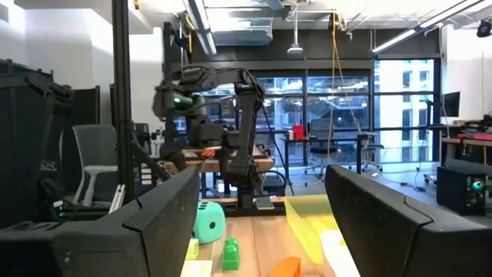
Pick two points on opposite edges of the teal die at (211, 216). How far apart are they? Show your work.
Actual size: about 9.4 cm
Edge pixels: (206, 243), (214, 202)
Apparent size = sqrt((214 - 206)^2 + (243 - 202)^2) = 42 px
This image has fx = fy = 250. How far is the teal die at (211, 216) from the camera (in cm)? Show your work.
Distance from the camera = focal length * actual size / apparent size = 250 * 9.4 / 42 = 56.0 cm
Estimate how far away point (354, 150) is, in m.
4.274
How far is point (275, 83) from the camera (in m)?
4.254
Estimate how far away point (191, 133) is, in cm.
56.6
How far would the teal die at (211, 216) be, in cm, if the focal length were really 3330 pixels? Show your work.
Distance from the camera = focal length * actual size / apparent size = 3330 * 9.4 / 42 = 745.3 cm
